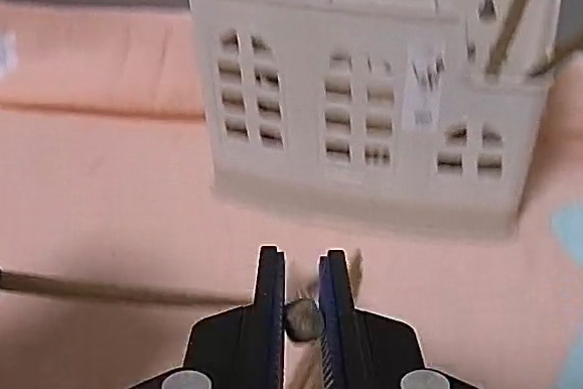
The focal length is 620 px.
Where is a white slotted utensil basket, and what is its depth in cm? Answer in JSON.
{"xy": [353, 102], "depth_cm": 31.8}
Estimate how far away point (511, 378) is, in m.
0.266
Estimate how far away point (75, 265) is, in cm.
33.8
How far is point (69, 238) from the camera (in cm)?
35.6
